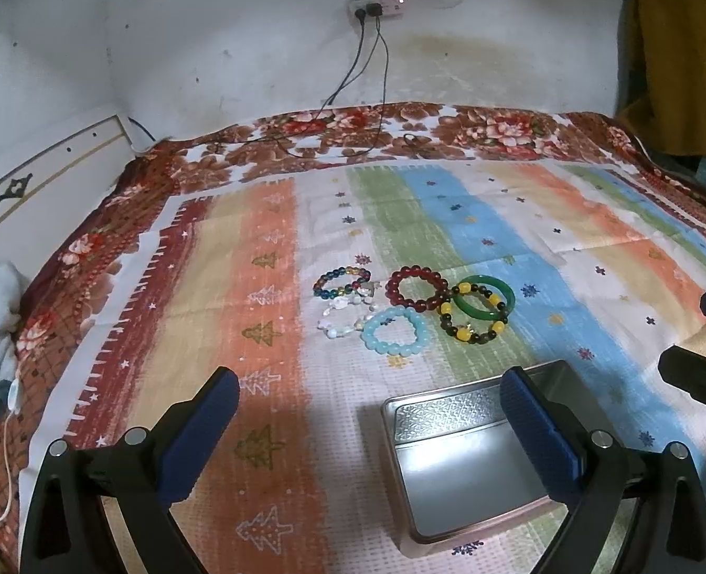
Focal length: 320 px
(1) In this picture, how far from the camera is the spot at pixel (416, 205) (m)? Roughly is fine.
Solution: 0.55 meters
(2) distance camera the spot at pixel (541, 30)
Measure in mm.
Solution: 794 millimeters
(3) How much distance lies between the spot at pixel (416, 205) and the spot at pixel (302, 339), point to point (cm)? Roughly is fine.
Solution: 34 centimeters
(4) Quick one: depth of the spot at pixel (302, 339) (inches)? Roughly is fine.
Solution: 13 inches
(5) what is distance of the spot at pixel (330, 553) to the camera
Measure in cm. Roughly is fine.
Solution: 16 centimeters
